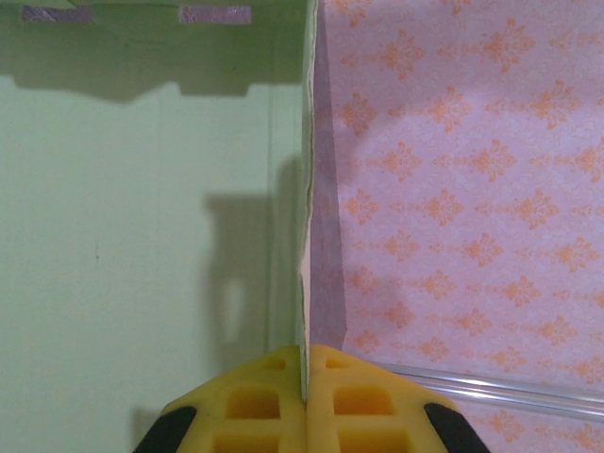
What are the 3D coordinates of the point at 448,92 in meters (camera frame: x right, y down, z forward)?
(0.187, -0.172, 0.480)

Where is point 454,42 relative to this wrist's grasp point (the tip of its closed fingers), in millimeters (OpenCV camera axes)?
(184, -259, 361)

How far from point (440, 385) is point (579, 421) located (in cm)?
21.6

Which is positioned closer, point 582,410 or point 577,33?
point 577,33

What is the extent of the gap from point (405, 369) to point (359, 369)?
2.303ft

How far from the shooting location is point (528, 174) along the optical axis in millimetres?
498

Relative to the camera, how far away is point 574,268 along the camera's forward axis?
53.8 centimetres

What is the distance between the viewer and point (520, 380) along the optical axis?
652 mm

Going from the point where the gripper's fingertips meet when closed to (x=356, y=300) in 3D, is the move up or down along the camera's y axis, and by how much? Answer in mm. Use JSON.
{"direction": "down", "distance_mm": 106}

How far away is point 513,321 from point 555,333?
6.5cm

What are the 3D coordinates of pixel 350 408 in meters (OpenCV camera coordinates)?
(0.009, 0.037, 0.073)

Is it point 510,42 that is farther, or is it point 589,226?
point 589,226

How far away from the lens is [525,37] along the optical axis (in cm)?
43.2

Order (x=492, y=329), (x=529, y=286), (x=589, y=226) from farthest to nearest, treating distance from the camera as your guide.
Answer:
(x=492, y=329) → (x=529, y=286) → (x=589, y=226)

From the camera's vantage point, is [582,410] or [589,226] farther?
[582,410]

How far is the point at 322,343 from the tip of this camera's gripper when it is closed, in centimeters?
44.7

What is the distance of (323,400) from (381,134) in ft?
1.64

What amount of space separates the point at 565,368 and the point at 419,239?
33.9cm

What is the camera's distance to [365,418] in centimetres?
6.1

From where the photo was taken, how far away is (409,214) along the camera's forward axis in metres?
0.57

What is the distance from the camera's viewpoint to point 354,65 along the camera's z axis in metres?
0.50

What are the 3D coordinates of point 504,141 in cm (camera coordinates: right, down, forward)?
(26.5, -11.0, 48.9)

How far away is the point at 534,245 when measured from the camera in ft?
1.77

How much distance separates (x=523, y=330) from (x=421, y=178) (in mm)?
317

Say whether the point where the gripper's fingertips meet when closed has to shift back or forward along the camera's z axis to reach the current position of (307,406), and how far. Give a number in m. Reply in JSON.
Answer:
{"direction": "back", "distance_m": 0.029}

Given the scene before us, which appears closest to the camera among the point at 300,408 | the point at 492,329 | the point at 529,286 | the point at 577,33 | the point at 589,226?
the point at 300,408

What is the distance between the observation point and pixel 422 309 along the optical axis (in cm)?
64.4
